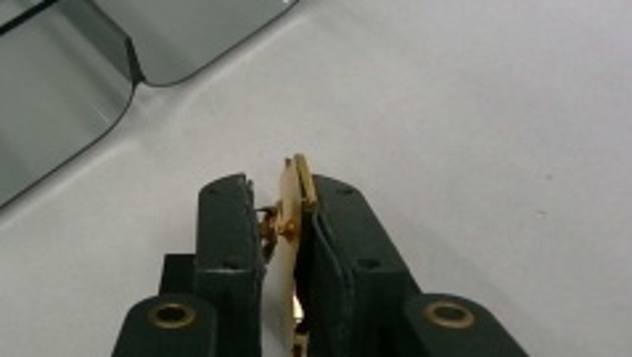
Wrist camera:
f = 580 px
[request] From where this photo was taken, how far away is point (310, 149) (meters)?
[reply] Close to 0.13 meters.
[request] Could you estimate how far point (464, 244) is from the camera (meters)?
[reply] It's about 0.13 meters away.
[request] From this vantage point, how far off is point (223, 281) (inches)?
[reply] Point (223, 281) sits about 3 inches away.
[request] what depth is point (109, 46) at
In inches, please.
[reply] Looks like 4 inches.
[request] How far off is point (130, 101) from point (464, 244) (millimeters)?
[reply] Approximately 80 millimeters.
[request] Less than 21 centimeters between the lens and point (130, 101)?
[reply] Yes
